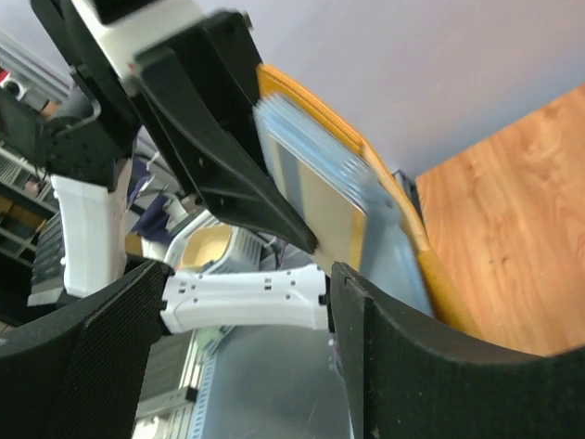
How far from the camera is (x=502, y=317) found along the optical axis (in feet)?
1.502

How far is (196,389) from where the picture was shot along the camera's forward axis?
31.04 inches

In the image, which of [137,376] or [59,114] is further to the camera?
[59,114]

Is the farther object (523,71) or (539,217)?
(523,71)

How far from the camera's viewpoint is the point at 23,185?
12.714ft

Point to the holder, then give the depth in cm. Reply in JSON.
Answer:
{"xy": [318, 183], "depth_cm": 15.4}

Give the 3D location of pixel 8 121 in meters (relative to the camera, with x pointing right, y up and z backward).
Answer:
(-0.433, 0.150, -0.571)

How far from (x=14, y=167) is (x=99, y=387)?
4656mm

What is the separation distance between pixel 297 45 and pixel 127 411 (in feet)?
1.846

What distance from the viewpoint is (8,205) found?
4031mm

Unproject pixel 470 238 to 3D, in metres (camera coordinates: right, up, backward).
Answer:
(0.233, -0.026, -0.544)

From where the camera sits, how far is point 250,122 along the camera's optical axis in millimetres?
232

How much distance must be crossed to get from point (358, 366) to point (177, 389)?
0.872 m

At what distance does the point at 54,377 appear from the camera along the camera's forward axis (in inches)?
2.72

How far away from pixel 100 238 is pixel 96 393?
0.320 m

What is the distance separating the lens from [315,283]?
1.496 ft

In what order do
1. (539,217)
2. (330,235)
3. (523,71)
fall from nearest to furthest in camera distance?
(330,235)
(539,217)
(523,71)

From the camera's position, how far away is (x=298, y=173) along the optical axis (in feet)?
0.532
